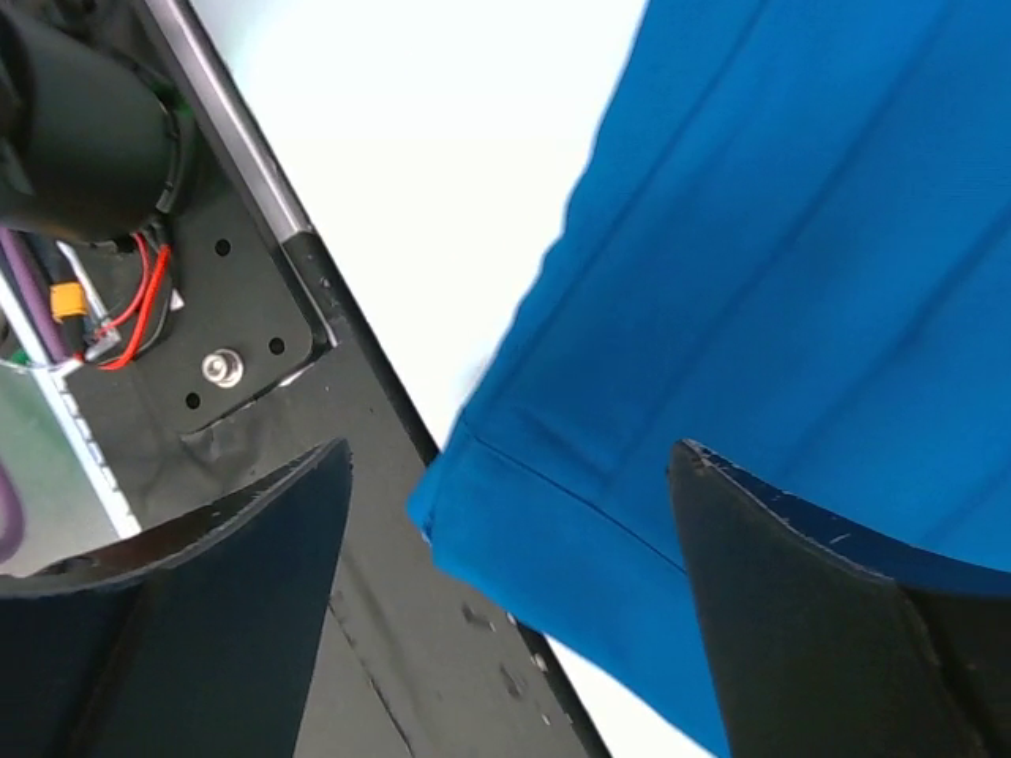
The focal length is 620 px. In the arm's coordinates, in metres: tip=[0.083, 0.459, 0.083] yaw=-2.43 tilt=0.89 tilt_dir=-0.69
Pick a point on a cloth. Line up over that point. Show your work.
Cloth: at (774, 285)
Going straight down, the gripper lands at: (545, 431)
Error right in the image ≈ 0.071 m
Error up in the image ≈ 0.046 m
Image right, in the arm's axes = (cos(yaw), sin(yaw)) = (cos(-2.43), sin(-2.43)) = (-0.757, -0.653)
Image up, in the arm's axes = (-sin(yaw), cos(yaw)) = (0.653, -0.757)
Move = error right × image right + error up × image up = 0.071 × (-0.757, -0.653) + 0.046 × (0.653, -0.757) = (-0.024, -0.081) m
Target = tip + move = (0.083, 0.459) + (-0.024, -0.081) = (0.059, 0.378) m
Length of the move = √((-0.024)² + (-0.081)²) = 0.084 m
Lined up already (within 0.02 m)? 0.084 ≥ 0.02, so no
